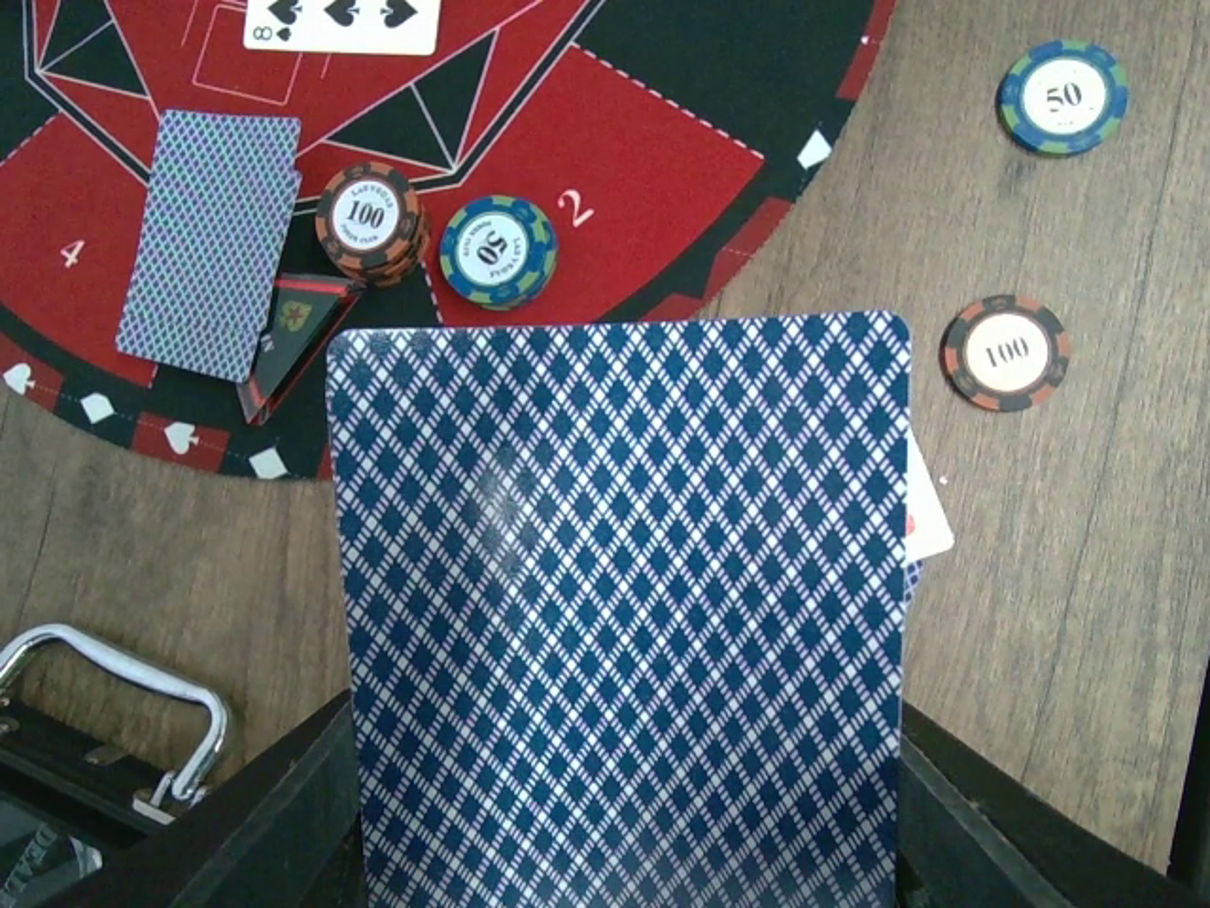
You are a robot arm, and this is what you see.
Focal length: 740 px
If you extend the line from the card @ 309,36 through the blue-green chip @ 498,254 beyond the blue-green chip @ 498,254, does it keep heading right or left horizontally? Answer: Right.
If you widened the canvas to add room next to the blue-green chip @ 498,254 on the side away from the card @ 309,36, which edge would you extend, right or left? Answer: Right.
